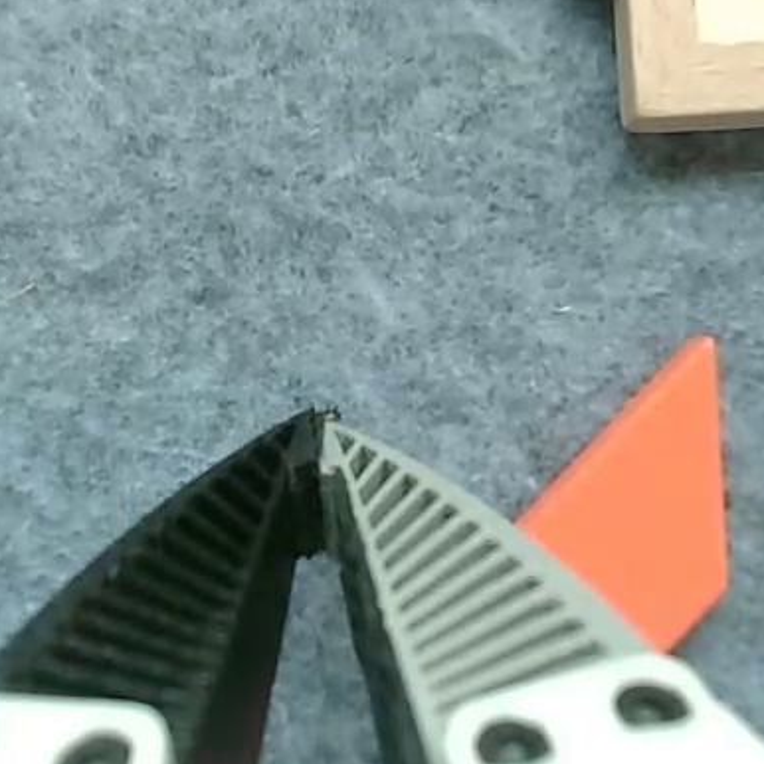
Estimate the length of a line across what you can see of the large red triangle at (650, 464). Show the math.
True size: about 2.1 cm
Edge pixels: (608, 426), (726, 535)
Apparent size = sqrt((726 - 608)^2 + (535 - 426)^2) = 161 px
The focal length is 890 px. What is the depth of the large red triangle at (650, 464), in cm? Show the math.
Depth = focal length * true size / apparent size = 890 * 2.1 / 161 = 11.6 cm
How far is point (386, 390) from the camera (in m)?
0.132
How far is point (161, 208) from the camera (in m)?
0.136
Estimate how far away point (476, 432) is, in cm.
13.1
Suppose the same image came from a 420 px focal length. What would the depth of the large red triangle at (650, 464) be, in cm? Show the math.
Depth = focal length * true size / apparent size = 420 * 2.1 / 161 = 5.5 cm
